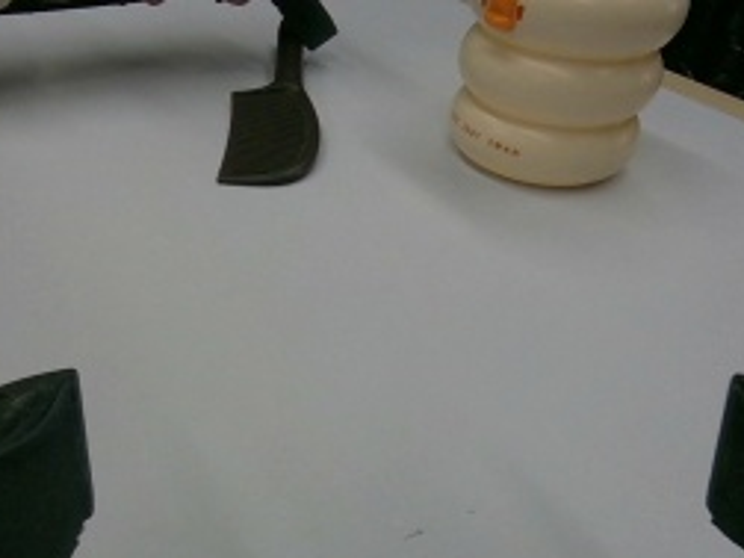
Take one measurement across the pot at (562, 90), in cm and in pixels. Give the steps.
Actual size ≈ 9.7 cm
Edges: (456, 94), (653, 94)
Size in pixels = 653 - 456 = 197 px
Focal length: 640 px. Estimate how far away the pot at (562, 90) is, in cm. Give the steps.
Depth = focal length · actual size / size in pixels = 640 · 9.7 / 197 = 31.5 cm
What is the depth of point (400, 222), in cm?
30.9
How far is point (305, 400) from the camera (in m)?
0.219
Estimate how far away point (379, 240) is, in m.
0.296
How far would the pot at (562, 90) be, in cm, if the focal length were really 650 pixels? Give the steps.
Depth = focal length · actual size / size in pixels = 650 · 9.7 / 197 = 32.0 cm
